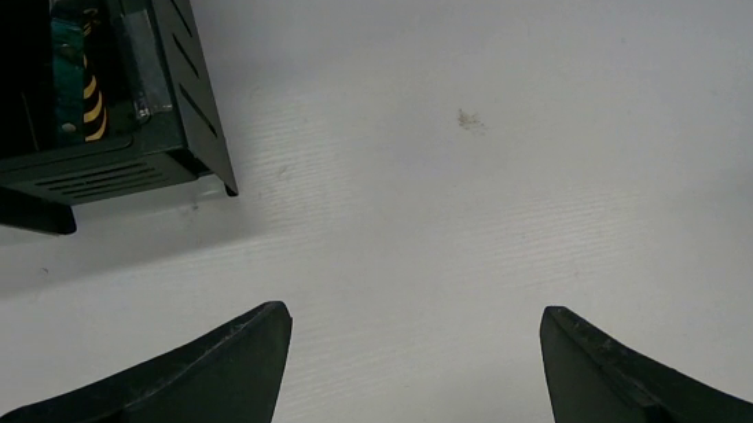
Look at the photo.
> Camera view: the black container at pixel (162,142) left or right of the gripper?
left
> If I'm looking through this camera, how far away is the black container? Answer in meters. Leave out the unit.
0.222
